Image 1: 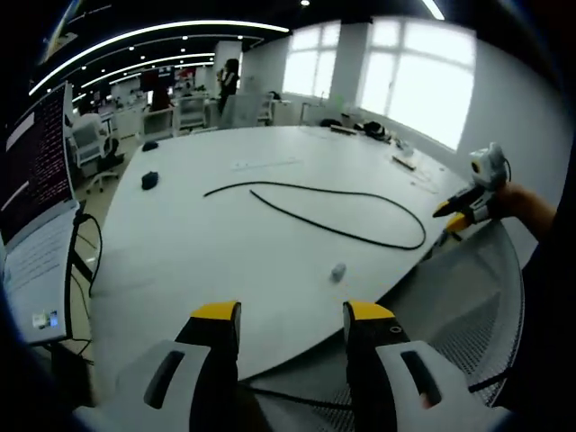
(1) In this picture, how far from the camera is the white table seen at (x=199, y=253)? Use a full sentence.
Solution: From the lens, the white table seen at (x=199, y=253) is about 34.0 cm away.
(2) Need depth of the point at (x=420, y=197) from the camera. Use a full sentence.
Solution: Along the camera's viewing axis, the point at (x=420, y=197) is 68.5 cm out.
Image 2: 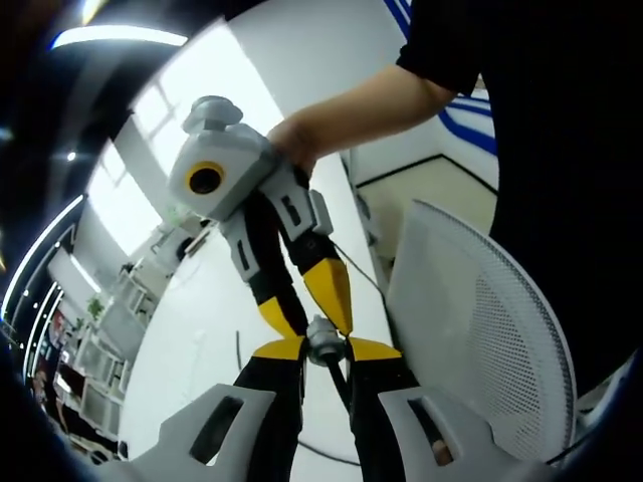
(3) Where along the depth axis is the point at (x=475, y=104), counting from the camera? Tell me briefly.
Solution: The point at (x=475, y=104) is at a depth of 106.7 cm.
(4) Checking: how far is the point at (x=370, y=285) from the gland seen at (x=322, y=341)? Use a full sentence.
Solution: From the point at (x=370, y=285) to the gland seen at (x=322, y=341) it is 37.5 cm.
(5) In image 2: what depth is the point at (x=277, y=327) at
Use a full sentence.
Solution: The distance from the camera to the point at (x=277, y=327) is 13.7 cm.
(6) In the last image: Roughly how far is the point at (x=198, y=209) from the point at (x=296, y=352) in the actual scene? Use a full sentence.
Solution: The 3D distance between the point at (x=198, y=209) and the point at (x=296, y=352) comes to 12.4 cm.
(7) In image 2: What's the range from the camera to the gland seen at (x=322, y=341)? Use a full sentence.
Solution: From the lens, the gland seen at (x=322, y=341) is about 11.0 cm away.
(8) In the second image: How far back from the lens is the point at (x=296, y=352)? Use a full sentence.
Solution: Seen from the camera, the point at (x=296, y=352) lies at a depth of 9.1 cm.
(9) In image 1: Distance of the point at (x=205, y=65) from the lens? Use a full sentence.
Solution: The point at (x=205, y=65) lies at roughly 451.2 cm from the camera.
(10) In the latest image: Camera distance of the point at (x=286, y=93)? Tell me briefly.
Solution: The scene depth at the point at (x=286, y=93) is 175.8 cm.
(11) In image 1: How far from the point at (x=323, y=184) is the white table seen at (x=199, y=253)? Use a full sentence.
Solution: The 3D distance between the white table seen at (x=199, y=253) and the point at (x=323, y=184) comes to 43.7 cm.
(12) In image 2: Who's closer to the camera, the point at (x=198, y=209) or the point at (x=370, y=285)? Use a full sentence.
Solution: Between the point at (x=198, y=209) and the point at (x=370, y=285), the one that comes first in depth is the point at (x=198, y=209).
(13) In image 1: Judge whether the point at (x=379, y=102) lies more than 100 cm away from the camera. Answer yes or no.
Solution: Yes.
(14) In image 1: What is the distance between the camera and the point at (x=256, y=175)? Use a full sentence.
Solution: The estimated depth of the point at (x=256, y=175) from the camera is 61.4 cm.
